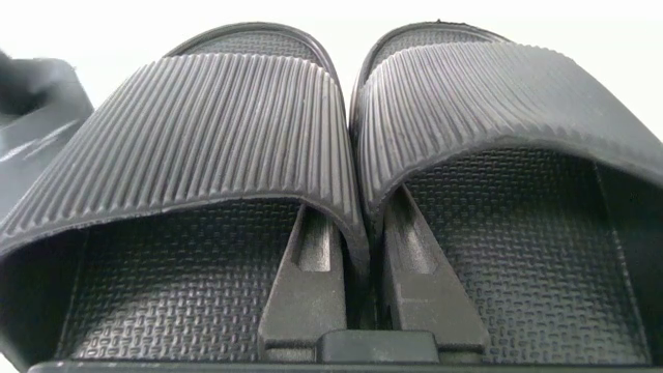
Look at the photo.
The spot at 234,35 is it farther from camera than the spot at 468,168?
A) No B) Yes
B
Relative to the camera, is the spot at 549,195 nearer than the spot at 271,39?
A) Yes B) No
A
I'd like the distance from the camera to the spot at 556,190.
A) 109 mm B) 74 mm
A
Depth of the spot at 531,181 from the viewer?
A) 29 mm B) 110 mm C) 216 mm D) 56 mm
B
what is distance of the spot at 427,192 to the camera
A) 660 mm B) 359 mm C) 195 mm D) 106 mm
D
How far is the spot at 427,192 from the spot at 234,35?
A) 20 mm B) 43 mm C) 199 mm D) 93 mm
D
